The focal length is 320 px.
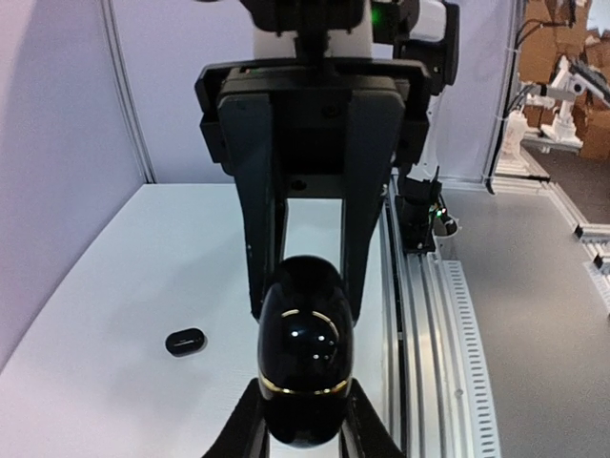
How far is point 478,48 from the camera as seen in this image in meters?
0.615

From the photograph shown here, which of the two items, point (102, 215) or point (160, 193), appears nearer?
point (102, 215)

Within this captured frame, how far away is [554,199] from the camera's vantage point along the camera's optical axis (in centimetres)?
75.1

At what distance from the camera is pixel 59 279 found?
611 millimetres

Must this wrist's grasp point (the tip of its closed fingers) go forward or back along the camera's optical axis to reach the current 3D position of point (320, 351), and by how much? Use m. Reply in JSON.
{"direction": "back", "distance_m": 0.020}

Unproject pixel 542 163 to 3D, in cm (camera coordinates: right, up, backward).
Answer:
(86.3, 21.8, -93.6)

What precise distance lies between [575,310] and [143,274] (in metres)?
0.883

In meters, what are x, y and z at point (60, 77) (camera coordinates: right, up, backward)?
(-0.562, 0.341, -0.558)

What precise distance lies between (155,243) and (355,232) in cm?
69.8

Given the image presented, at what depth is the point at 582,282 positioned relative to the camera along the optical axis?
0.511 meters

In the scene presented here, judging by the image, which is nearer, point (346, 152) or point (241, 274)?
point (346, 152)

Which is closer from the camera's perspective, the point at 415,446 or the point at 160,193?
the point at 415,446

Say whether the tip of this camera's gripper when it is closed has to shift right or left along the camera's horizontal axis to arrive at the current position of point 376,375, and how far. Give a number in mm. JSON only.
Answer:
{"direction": "right", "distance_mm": 109}

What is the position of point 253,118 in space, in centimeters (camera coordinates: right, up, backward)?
(-1.7, 3.6, -10.7)

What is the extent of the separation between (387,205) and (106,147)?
76.3 centimetres

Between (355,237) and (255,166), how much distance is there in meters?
0.040

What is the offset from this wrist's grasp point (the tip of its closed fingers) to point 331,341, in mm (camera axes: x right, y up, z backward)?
(7, 24, 17)

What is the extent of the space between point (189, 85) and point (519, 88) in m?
0.858

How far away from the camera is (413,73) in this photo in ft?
0.394

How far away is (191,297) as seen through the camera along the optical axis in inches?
22.55

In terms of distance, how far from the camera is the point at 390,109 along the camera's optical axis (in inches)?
4.08

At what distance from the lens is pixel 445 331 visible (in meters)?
0.479

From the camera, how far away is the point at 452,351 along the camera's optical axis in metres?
0.447

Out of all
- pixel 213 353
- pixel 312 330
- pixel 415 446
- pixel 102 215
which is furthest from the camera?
pixel 102 215

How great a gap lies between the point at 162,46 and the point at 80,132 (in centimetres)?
30.8

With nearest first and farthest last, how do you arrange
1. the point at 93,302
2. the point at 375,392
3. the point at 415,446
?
the point at 415,446 → the point at 375,392 → the point at 93,302

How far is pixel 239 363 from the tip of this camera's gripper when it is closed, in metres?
0.415
